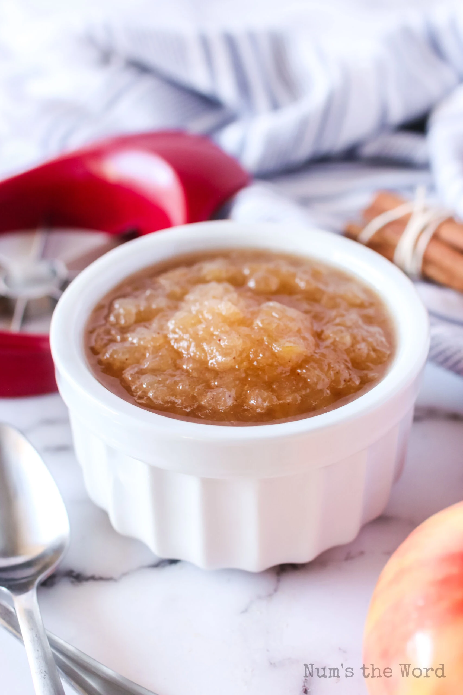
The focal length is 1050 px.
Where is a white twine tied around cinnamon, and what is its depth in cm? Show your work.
Location: (411, 232)
Edges: (393, 261), (425, 189)
Apparent span = sqrt((425 - 393)^2 + (261 - 189)^2) = 79 px
Real span ≈ 2.6 cm
Distance from the camera = focal length * real span / apparent span = 1050 * 2.6 / 79 = 34.6 cm
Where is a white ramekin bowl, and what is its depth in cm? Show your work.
Location: (239, 463)
Edges: (73, 422), (409, 427)
Apparent span = sqrt((409 - 73)^2 + (427 - 422)^2) = 336 px
Real span ≈ 7.9 cm
Distance from the camera = focal length * real span / apparent span = 1050 * 7.9 / 336 = 24.7 cm
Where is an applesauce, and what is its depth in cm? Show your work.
Location: (239, 338)
Edges: (85, 338), (393, 335)
Apparent span = sqrt((393 - 85)^2 + (338 - 335)^2) = 308 px
Real span ≈ 7.7 cm
Distance from the camera = focal length * real span / apparent span = 1050 * 7.7 / 308 = 26.2 cm
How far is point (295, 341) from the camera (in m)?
0.255
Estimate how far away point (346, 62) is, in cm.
41.1
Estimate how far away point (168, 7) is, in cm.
46.2
